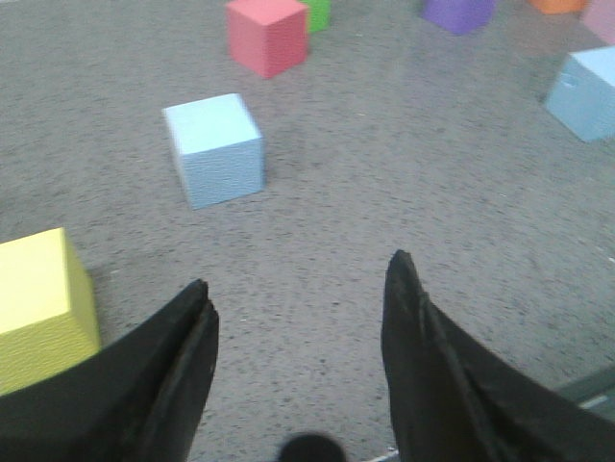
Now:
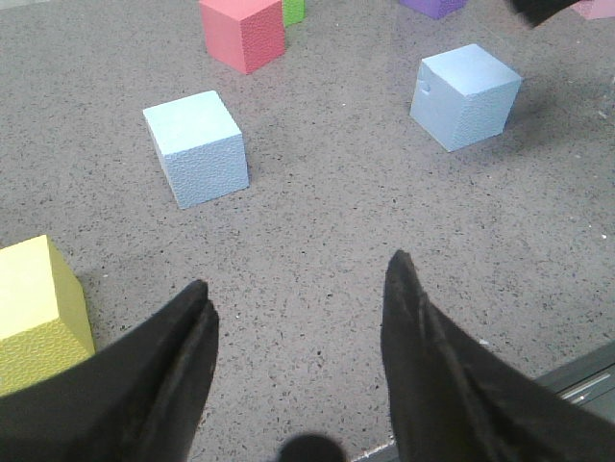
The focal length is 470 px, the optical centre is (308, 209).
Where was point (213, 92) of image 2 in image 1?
[234, 96]
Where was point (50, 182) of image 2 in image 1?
[65, 175]
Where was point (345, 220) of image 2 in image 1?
[355, 230]
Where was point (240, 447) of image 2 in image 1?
[239, 451]
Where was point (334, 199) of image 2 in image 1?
[346, 208]
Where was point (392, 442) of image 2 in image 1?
[392, 453]
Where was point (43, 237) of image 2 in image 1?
[58, 230]
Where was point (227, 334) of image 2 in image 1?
[232, 337]
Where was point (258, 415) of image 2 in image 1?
[259, 420]
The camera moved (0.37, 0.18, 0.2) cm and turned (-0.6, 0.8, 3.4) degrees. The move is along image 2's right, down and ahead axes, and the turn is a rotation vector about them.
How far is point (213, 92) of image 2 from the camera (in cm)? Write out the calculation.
In image 1: (234, 96)
Lens distortion: small
Corrected for the turn = (234, 96) rotated by (0.6, -0.8, -3.4) degrees = (220, 95)
Shift in x = 220 - 213 = 7 px, too small to triangulate
Depth by eye ≈ 38.0 cm
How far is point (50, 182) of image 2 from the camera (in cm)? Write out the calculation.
In image 1: (65, 175)
Lens distortion: small
Corrected for the turn = (65, 175) rotated by (0.6, -0.8, -3.4) degrees = (55, 185)
Shift in x = 55 - 50 = 5 px, too small to triangulate
Depth by eye ≈ 39.7 cm
